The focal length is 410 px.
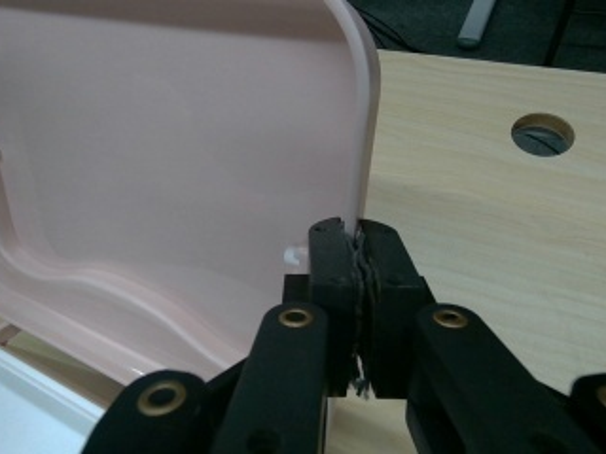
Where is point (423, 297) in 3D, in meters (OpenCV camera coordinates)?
(0.022, 0.013, 0.075)

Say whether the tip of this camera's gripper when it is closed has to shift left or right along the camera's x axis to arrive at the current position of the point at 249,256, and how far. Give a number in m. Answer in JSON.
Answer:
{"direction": "left", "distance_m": 0.034}

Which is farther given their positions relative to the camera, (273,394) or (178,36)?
(178,36)

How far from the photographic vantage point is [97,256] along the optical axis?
8.14 inches

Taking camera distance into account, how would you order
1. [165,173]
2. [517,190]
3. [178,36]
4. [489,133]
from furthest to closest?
[489,133]
[517,190]
[165,173]
[178,36]

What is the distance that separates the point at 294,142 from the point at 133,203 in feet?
0.302

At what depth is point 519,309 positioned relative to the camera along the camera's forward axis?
0.920 feet

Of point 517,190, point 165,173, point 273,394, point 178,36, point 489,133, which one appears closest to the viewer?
point 273,394

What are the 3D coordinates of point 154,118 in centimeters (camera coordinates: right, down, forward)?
(-6.1, -4.5, 16.9)

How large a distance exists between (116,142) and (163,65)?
0.141ft

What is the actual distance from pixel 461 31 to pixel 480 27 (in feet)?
0.189

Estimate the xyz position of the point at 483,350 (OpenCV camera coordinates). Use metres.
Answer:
(0.028, 0.019, 0.062)

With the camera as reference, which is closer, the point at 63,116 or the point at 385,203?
the point at 63,116

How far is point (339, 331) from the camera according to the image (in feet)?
0.260

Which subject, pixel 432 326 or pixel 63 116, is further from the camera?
pixel 63 116

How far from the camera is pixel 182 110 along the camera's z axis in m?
0.163

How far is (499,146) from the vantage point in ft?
1.147

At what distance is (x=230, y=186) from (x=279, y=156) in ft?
0.102

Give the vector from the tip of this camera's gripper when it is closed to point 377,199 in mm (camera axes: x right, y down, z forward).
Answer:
(52, -30, 237)

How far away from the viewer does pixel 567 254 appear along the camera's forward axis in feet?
0.957

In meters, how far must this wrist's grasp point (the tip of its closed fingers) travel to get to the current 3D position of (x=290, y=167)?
0.042

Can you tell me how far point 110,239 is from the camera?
7.88 inches

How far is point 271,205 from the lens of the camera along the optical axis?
0.513 ft

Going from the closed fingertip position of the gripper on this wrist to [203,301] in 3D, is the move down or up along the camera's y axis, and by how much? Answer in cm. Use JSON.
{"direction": "down", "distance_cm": 2.8}

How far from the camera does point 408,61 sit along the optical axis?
1.396 ft

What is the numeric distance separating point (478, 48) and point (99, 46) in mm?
1382

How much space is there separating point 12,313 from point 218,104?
0.171 m
